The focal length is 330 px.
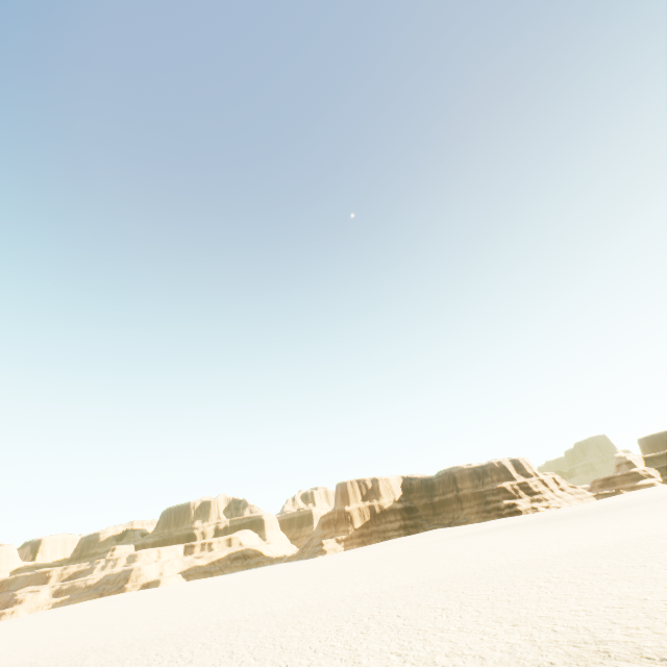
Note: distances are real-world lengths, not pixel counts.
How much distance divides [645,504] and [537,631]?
3182cm

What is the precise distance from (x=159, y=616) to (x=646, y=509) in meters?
27.8

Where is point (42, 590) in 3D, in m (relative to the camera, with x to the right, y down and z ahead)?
(-59.72, 52.67, 68.38)

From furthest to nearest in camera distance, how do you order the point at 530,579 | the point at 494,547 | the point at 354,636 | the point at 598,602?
1. the point at 494,547
2. the point at 530,579
3. the point at 354,636
4. the point at 598,602

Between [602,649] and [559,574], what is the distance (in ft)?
15.1

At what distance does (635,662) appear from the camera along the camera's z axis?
9.02 ft

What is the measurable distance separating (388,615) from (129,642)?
7.98 m

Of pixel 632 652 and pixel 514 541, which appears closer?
pixel 632 652

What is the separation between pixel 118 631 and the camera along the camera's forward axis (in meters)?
12.5

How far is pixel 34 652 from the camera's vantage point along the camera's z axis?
11.1 meters

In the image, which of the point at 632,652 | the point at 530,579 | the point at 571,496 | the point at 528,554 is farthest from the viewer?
the point at 571,496

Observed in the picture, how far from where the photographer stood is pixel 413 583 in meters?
9.58

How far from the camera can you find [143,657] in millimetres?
6898

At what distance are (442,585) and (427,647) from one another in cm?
507

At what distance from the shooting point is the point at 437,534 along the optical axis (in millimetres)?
63344

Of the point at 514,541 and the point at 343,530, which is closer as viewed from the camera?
the point at 514,541

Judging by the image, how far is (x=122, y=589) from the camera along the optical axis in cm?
6425

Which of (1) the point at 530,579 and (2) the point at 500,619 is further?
(1) the point at 530,579

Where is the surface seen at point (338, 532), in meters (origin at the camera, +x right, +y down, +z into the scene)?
(1.07, 45.36, 76.19)

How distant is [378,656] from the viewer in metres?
4.12

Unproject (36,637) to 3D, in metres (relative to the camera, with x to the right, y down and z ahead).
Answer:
(-15.14, 15.51, 17.03)

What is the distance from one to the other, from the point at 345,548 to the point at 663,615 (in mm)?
81167

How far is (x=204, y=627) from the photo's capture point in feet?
29.8
